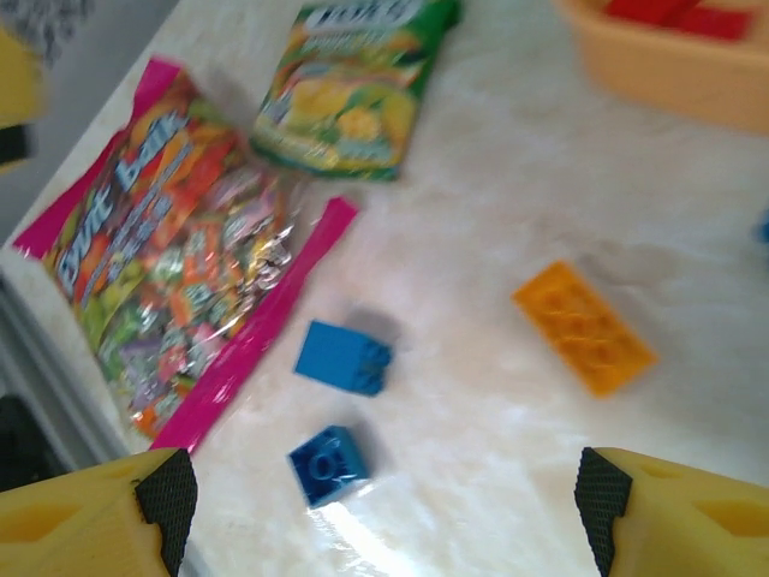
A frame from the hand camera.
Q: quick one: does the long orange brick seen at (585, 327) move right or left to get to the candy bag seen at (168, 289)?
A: Left
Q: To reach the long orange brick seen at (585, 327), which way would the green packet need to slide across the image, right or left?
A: Right
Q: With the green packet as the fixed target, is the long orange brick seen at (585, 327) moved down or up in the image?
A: Up
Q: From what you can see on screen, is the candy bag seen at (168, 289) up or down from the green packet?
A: Down
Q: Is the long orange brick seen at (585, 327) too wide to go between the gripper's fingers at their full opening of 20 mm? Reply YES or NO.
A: YES
